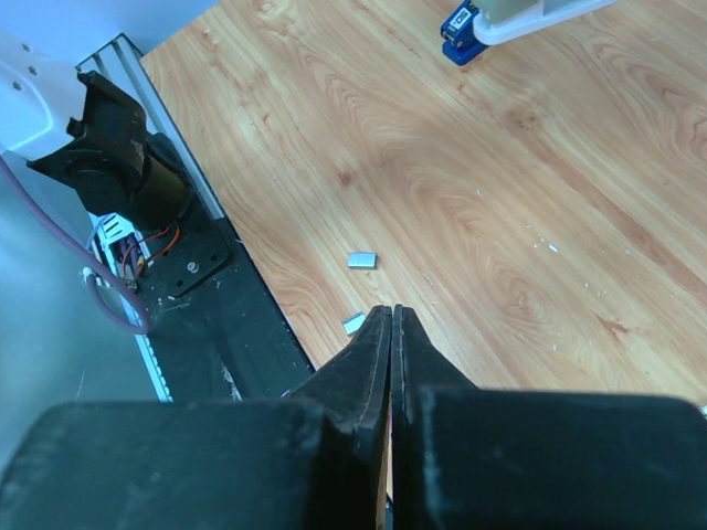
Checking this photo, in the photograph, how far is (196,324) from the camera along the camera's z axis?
0.44 metres

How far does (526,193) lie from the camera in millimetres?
386

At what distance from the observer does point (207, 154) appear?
52.3cm

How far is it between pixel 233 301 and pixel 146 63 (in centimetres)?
37.0

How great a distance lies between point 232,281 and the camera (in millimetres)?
449

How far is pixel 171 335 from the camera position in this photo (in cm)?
44.6

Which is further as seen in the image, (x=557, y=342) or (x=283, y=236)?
(x=283, y=236)

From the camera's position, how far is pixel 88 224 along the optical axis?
21.29 inches

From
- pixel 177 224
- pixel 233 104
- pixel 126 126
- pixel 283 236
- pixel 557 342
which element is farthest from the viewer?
pixel 233 104

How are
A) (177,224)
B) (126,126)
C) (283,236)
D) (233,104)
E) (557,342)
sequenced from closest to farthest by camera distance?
(557,342), (126,126), (283,236), (177,224), (233,104)

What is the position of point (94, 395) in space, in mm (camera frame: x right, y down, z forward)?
(-236, 120, 452)

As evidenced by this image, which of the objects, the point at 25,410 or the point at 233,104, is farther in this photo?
the point at 233,104

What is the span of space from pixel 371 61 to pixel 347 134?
9.1cm

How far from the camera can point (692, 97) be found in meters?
0.37

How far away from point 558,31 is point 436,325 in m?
0.30

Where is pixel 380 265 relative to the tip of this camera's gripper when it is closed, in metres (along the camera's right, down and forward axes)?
(0.018, -0.017, 0.258)

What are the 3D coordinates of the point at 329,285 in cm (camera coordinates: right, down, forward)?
(-2.0, 1.8, 41.6)

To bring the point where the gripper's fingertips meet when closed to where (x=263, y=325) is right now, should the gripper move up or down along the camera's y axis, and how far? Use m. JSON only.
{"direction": "down", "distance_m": 0.035}

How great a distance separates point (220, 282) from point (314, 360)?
0.12 metres

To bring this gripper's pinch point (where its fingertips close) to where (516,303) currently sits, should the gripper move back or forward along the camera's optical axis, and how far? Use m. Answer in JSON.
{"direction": "forward", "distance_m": 0.208}

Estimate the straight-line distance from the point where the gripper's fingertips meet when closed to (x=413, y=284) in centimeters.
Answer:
24.6

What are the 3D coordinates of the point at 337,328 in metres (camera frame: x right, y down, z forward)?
(-0.013, 0.053, 0.400)

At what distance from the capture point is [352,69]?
0.50 meters

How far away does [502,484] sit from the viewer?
3.0 centimetres

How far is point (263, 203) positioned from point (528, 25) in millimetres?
282

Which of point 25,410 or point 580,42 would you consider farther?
point 25,410

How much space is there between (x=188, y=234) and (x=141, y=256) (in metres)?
0.06
